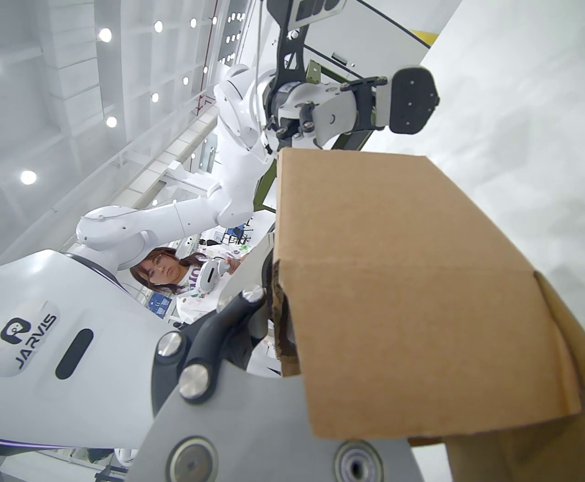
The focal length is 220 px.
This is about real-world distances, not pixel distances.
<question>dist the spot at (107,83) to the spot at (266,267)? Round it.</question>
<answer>around 574 cm</answer>
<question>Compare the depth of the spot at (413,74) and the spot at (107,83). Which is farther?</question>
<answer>the spot at (107,83)</answer>
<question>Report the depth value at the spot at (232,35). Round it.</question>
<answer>around 506 cm</answer>
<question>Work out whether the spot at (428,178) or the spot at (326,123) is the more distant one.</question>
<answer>the spot at (326,123)</answer>
